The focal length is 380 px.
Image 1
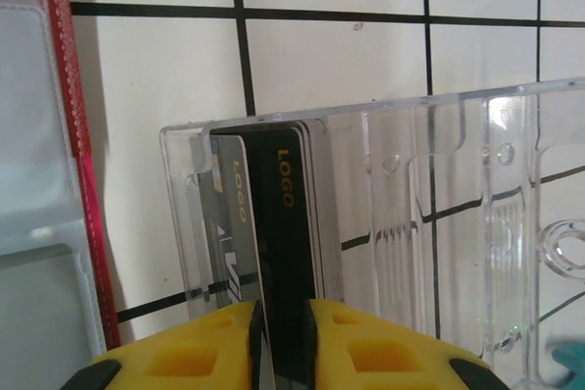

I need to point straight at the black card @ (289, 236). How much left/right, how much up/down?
0.1 cm right; 1.7 cm up
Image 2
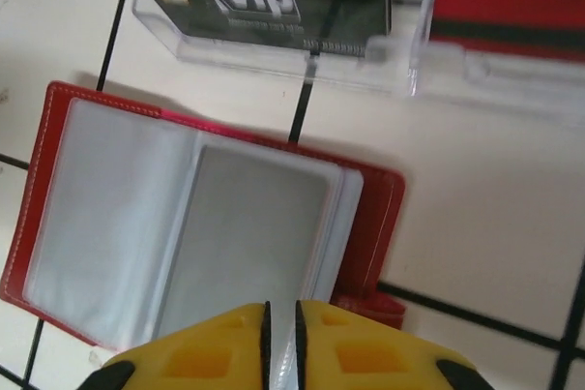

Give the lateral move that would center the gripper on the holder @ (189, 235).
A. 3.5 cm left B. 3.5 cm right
A
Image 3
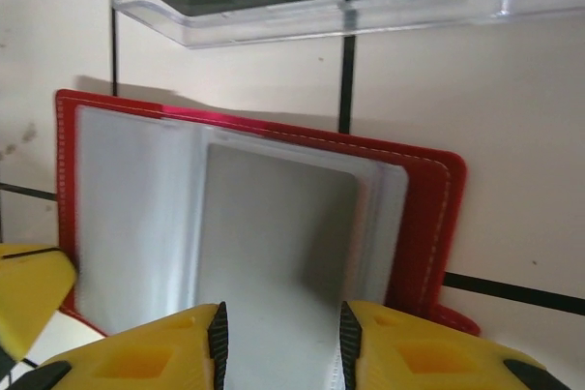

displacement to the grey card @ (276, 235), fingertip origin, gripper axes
0.2 cm left; 0.9 cm up; 2.4 cm forward
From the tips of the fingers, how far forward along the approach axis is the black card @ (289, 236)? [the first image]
1.2 cm
